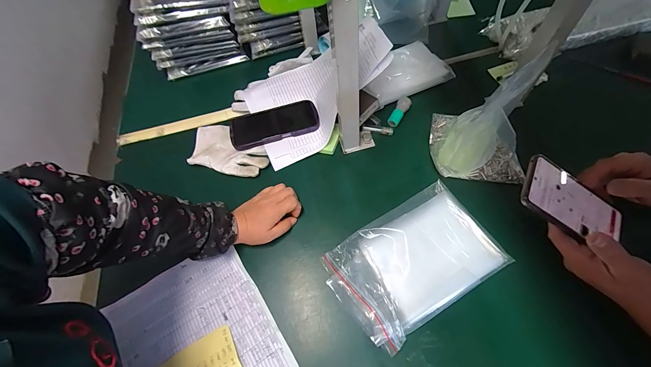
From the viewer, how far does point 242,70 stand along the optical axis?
2.411 ft

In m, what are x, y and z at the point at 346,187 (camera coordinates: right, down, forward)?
(0.036, 0.008, 0.504)

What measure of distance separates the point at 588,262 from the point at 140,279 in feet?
2.02

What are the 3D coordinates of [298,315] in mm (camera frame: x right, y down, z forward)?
(-37, 185, 408)

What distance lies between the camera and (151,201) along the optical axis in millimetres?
337

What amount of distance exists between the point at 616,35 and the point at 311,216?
0.76m

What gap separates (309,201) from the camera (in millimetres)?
497

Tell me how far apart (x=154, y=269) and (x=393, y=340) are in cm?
36.9

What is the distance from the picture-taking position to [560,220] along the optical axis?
37.7cm

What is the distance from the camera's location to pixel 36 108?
1426mm

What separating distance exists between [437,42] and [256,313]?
2.273ft

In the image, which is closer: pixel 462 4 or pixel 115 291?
pixel 115 291

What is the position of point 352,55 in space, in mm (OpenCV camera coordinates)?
(34, -162, 369)

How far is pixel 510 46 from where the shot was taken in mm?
626

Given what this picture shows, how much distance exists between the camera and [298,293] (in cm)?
42.0

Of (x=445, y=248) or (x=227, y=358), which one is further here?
(x=445, y=248)

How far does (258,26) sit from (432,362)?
706mm

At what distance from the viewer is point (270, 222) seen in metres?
0.45

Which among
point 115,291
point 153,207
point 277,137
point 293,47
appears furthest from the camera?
point 293,47

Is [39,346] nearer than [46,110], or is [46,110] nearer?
[39,346]

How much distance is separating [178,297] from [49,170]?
261 millimetres

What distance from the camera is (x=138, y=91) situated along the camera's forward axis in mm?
724

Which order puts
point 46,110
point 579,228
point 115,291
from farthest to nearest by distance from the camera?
1. point 46,110
2. point 115,291
3. point 579,228
